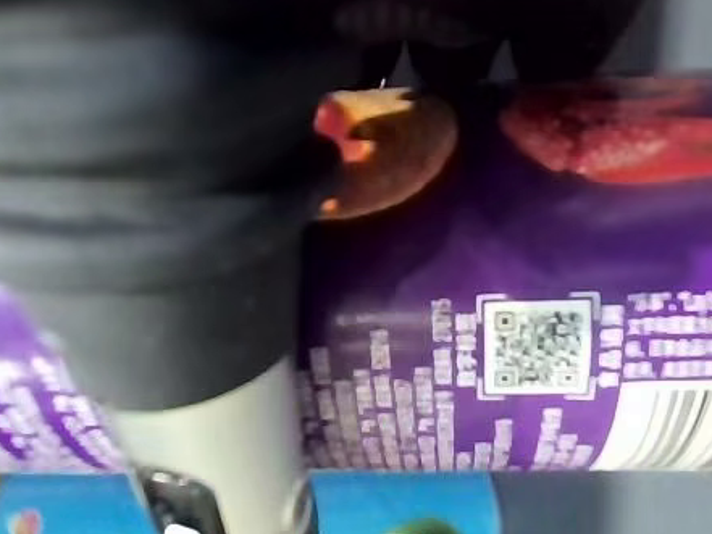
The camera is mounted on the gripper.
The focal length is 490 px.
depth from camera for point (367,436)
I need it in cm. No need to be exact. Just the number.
8

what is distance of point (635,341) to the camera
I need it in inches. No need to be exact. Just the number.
3

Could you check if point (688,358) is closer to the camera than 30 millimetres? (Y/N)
N

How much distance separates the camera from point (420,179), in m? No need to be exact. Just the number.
0.08

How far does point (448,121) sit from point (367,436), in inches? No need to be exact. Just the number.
2

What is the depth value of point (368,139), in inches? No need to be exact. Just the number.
3

